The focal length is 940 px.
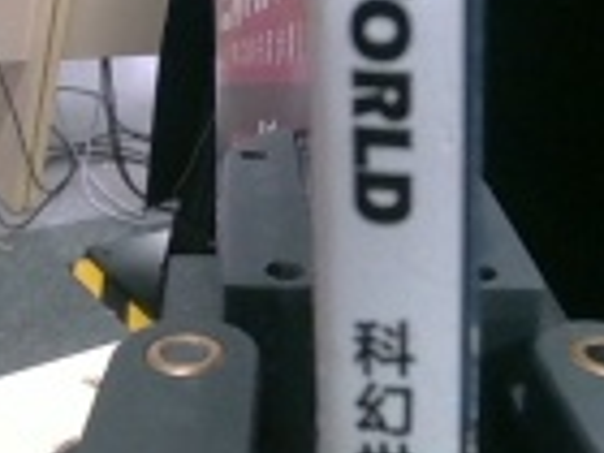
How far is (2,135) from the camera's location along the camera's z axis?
5.801 feet

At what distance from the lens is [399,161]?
2.18 inches

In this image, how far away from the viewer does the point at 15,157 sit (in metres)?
1.78

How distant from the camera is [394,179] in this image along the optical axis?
0.183ft

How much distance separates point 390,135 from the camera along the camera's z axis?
0.181 ft
